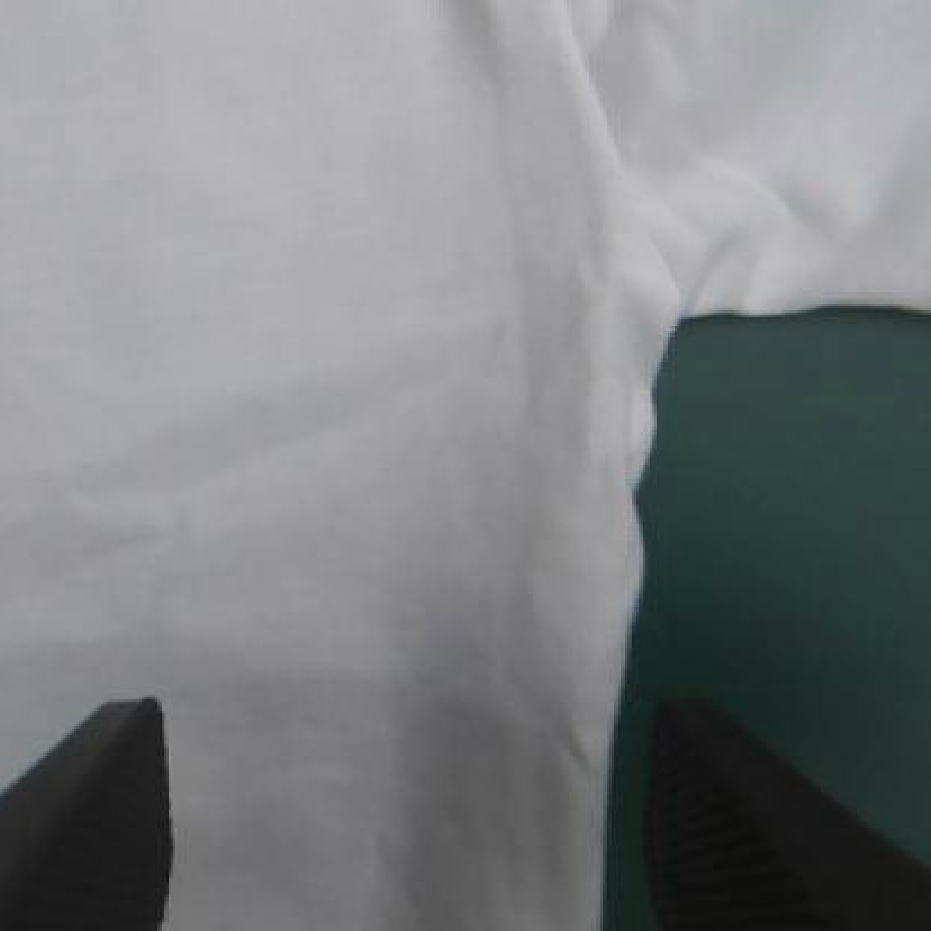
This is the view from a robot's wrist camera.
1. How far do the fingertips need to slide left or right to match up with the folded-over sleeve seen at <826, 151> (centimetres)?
5.9 cm right
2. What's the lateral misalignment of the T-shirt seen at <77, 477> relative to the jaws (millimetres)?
47 mm left
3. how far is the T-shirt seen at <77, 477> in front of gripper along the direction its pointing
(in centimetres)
5.1 cm
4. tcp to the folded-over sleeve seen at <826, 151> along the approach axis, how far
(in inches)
2.3 in
